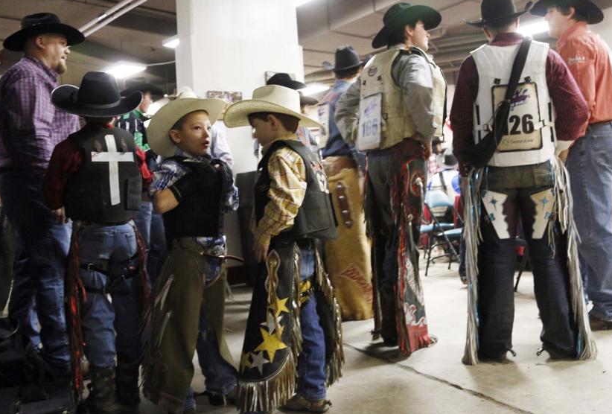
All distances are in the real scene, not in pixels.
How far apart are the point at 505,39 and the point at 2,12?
692 cm

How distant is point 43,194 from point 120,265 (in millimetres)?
434

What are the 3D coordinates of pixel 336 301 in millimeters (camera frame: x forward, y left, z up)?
(2418, -128, -403)

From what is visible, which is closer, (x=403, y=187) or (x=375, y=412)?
(x=375, y=412)

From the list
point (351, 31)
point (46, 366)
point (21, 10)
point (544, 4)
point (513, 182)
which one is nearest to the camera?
point (46, 366)

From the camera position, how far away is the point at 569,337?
269 centimetres

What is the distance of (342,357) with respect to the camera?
241cm

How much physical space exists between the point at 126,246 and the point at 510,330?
5.98ft

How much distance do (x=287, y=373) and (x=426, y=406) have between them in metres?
0.58

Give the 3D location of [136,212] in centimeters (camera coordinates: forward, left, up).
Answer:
(250, 73, -2)

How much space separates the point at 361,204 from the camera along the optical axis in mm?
3880

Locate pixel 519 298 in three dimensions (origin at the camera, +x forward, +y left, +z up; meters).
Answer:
(4.28, -1.61, -0.69)

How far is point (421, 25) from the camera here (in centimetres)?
313

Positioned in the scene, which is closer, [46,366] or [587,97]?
[46,366]

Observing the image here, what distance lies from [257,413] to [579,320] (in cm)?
161

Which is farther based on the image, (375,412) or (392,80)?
(392,80)

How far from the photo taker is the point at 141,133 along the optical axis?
406cm

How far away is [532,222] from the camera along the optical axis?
107 inches

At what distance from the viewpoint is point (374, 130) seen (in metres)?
3.07

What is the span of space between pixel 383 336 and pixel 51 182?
187cm

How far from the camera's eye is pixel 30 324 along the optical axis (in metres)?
3.15

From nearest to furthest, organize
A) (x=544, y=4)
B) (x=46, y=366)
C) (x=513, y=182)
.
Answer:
(x=46, y=366) → (x=513, y=182) → (x=544, y=4)

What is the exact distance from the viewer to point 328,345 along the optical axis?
239cm
